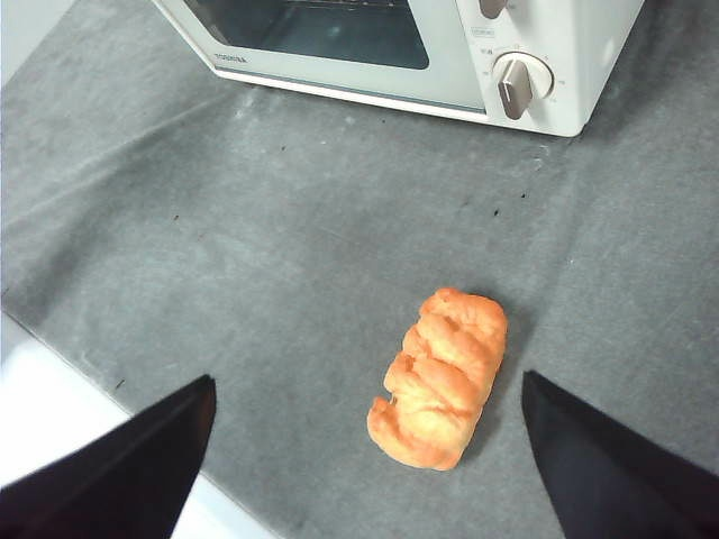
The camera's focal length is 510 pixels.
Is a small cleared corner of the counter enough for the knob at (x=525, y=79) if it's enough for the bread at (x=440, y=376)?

yes

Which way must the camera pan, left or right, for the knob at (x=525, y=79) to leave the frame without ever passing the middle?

left

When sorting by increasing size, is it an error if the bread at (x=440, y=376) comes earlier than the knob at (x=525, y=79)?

yes

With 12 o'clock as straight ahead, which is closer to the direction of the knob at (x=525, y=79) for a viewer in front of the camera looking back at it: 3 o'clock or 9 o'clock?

9 o'clock

